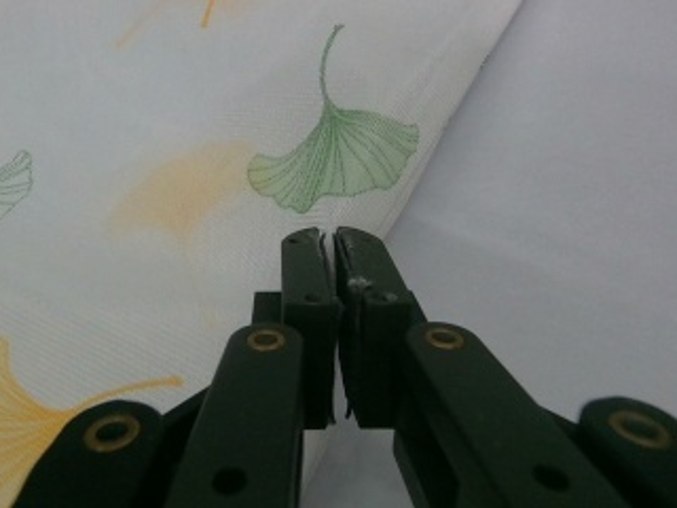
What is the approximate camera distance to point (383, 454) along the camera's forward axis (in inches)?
4.44

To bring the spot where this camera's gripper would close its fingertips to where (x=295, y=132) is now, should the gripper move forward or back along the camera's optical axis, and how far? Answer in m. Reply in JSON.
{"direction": "forward", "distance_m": 0.034}

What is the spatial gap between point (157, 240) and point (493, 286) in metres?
0.098

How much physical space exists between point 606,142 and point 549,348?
63 mm

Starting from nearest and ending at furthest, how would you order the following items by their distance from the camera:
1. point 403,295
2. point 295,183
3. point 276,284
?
point 403,295 → point 276,284 → point 295,183

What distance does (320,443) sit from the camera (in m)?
0.110

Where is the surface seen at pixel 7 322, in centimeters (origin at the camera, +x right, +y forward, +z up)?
(-10.1, 13.1, -2.1)

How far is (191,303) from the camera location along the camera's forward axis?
12.9 centimetres

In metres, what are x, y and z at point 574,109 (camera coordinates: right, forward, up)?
(0.070, 0.142, 0.043)

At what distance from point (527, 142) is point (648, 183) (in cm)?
3.3

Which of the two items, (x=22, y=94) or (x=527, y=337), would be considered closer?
(x=527, y=337)

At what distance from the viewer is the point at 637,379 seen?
0.115 m

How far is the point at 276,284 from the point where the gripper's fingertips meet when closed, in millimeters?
17

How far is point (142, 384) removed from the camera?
12.2cm

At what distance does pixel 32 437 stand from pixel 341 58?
0.149m

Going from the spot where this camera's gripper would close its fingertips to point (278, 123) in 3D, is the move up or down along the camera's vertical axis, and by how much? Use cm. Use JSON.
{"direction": "up", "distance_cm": 4.9}

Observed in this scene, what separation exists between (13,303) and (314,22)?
0.448 feet

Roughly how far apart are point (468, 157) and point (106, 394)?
0.123 metres

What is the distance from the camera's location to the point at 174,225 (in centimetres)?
13.8

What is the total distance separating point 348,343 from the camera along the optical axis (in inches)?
3.37

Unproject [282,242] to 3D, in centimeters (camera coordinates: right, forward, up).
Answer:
(-1.2, 9.9, 0.3)

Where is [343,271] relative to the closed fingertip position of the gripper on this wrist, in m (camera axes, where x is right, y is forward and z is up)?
(0.001, -0.022, 0.003)

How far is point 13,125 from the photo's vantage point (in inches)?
6.22

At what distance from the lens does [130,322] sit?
0.420 ft

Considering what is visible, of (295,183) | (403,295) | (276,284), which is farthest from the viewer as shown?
(295,183)

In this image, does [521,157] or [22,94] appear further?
[22,94]

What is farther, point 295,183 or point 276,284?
point 295,183
